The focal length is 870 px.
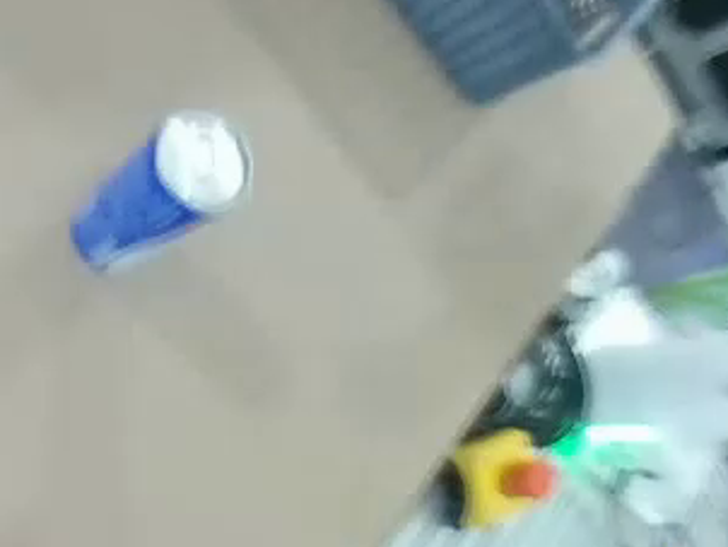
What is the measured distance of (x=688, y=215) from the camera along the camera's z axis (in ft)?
9.028

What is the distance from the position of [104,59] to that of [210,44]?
82 mm

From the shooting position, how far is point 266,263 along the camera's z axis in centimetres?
58.3

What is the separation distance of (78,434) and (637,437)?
23.71 inches

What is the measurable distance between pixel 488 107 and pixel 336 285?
0.244 m

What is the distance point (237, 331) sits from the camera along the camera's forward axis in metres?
0.558

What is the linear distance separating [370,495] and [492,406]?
0.270 metres

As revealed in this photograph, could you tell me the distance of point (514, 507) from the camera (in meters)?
0.779

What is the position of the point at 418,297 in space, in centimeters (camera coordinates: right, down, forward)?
(4.1, 1.7, 65.7)

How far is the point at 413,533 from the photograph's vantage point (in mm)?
776

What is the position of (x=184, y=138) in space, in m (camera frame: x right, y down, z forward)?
(-0.086, -0.067, 0.415)

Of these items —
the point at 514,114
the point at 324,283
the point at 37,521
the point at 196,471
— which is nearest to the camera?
the point at 37,521

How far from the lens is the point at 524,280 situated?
73.2 cm

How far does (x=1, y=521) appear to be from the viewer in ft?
1.443

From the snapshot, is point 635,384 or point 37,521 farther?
point 635,384

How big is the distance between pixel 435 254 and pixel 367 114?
120 mm

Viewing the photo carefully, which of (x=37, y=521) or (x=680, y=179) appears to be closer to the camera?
(x=37, y=521)

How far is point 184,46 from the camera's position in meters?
0.585

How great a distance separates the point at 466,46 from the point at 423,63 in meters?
0.041

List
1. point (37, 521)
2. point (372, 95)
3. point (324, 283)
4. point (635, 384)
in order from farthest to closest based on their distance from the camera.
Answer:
point (635, 384) → point (372, 95) → point (324, 283) → point (37, 521)

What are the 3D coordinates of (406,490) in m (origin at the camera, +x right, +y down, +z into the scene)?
(0.031, 0.154, 0.609)

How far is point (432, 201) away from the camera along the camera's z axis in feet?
2.253

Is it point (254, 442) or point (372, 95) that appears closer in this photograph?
point (254, 442)
